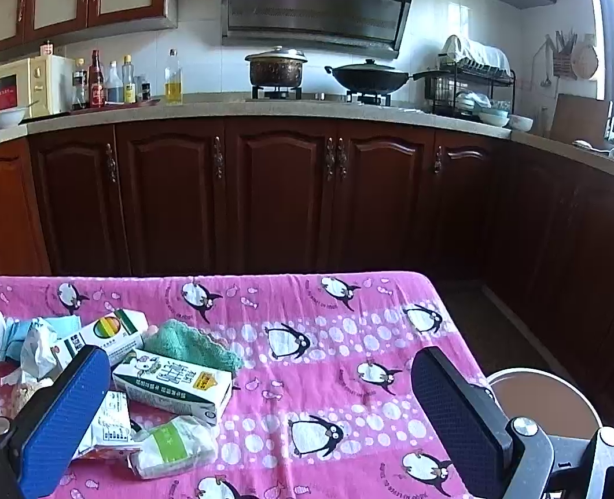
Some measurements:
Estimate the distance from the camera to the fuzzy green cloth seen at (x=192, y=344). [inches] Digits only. 14.5
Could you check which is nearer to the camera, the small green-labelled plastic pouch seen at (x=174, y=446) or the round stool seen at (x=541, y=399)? small green-labelled plastic pouch
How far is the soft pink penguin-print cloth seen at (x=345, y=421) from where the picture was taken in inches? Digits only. 13.4
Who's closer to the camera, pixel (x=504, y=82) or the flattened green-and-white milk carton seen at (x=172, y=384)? flattened green-and-white milk carton seen at (x=172, y=384)
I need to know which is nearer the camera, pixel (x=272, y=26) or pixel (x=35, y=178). pixel (x=35, y=178)
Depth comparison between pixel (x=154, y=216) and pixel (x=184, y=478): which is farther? pixel (x=154, y=216)
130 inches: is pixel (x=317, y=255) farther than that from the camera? No.
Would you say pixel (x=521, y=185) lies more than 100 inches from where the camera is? No.
